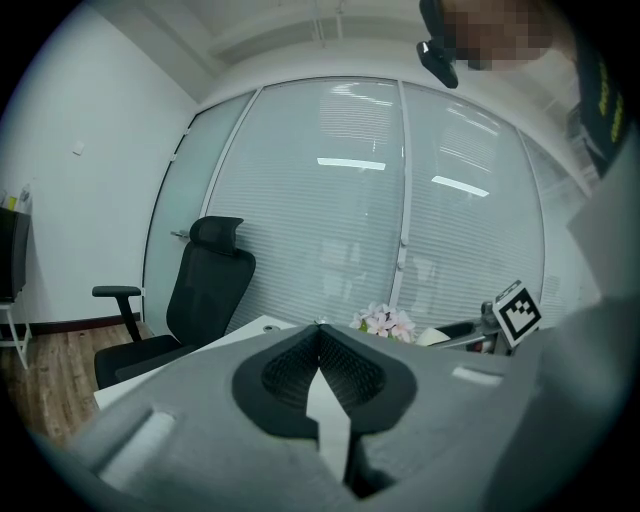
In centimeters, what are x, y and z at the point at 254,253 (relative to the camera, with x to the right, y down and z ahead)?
(-31.8, -0.2, 71.5)

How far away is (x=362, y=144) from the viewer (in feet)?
2.142

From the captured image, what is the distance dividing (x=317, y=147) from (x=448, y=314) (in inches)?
40.34

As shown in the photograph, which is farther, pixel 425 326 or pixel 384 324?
pixel 425 326

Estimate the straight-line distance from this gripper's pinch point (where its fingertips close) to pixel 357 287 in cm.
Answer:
53.5

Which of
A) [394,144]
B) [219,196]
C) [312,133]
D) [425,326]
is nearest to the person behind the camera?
[425,326]

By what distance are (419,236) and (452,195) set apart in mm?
289

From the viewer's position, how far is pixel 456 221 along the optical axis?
0.543 m

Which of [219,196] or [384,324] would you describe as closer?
[384,324]

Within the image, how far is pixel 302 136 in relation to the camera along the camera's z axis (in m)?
0.717

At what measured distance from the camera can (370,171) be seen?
2.093 ft

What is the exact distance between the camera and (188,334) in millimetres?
523

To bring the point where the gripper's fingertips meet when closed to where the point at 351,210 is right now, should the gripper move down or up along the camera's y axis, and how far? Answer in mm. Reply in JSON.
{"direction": "up", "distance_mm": 246}

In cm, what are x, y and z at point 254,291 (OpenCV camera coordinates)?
(-31.6, 18.5, 69.9)

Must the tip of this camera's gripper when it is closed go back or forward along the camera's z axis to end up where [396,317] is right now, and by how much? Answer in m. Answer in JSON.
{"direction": "forward", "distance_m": 0.224}

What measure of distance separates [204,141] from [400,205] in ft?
4.973

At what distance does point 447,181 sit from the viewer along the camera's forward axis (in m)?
0.559

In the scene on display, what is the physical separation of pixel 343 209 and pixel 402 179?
0.317 meters

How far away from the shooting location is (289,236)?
0.688 meters

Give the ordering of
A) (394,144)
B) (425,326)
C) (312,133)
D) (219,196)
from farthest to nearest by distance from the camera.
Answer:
(219,196)
(312,133)
(394,144)
(425,326)

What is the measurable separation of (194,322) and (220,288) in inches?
8.77

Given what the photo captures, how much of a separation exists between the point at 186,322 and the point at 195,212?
690 mm

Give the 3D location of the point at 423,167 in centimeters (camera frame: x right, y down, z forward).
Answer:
(50.7, -42.0, 58.6)

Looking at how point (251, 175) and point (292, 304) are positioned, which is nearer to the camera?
point (292, 304)

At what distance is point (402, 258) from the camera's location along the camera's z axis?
0.565 meters

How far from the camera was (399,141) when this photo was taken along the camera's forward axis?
0.617 metres

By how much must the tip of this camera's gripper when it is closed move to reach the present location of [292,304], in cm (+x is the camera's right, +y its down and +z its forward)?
(-12.7, 17.6, 54.9)
